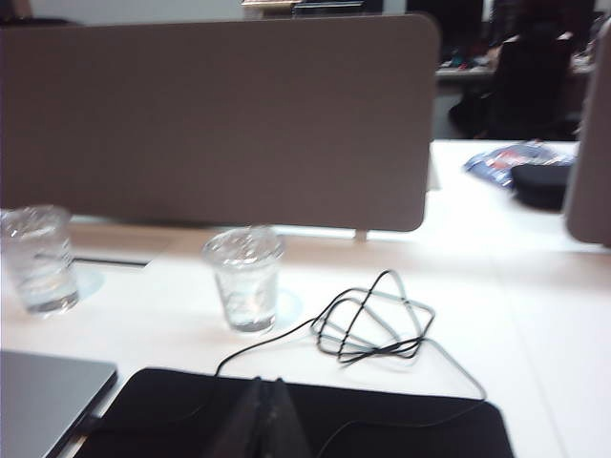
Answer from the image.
I want to know how far pixel [109, 149] is from the camera. I need it in centimetres. Leave out the unit.

73.0

Tell me how far it is between pixel [110, 55] and pixel [558, 77]. I need it in centimetres. Leave out the unit.

280.7

Can you see the cup? Write 1 for yes and 0 for no.

1

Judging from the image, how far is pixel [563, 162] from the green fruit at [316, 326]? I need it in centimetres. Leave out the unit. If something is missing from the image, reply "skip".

skip

